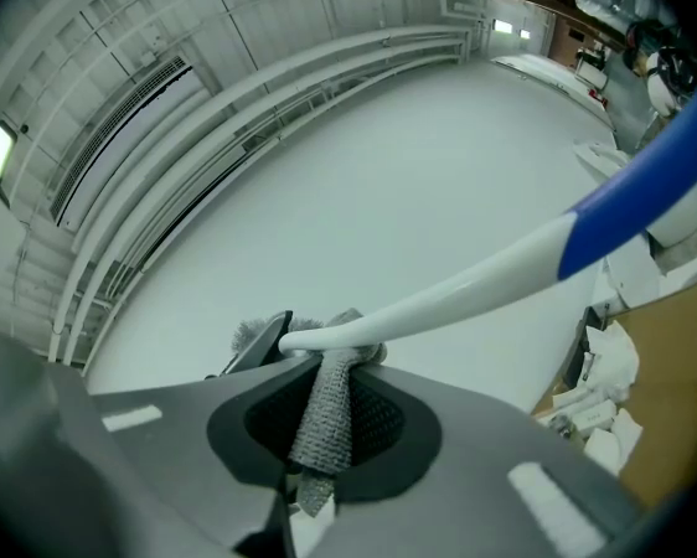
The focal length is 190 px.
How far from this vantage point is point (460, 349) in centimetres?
56.9

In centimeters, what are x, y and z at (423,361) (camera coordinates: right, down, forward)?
(24.7, 27.2, 58.0)

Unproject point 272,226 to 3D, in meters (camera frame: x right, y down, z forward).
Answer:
(-0.387, -0.266, 0.881)

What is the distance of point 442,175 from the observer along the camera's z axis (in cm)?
79.5

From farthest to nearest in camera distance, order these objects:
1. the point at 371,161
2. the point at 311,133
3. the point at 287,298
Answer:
the point at 311,133
the point at 371,161
the point at 287,298

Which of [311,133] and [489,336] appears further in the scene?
[311,133]

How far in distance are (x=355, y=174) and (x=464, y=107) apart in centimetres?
109.8

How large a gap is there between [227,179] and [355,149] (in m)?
0.816

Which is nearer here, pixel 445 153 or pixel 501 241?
pixel 501 241

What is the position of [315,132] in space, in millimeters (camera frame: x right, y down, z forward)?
(-218, -1037, 1085)

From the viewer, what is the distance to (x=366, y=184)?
853 millimetres

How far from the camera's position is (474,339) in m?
0.570

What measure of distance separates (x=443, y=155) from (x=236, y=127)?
1175mm

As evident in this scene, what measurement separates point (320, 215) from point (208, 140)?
31.50 inches

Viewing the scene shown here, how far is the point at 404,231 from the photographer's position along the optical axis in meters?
0.744

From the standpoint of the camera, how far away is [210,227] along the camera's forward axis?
0.984m

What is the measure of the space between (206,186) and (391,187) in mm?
1204

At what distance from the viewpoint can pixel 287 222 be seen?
34.17 inches

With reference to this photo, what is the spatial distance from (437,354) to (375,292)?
0.302 m

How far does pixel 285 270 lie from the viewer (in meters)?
0.785

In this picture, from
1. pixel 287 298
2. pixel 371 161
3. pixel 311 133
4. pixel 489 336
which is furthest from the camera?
pixel 311 133

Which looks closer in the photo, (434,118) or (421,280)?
(421,280)

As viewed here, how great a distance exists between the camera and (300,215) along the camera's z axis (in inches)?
34.09
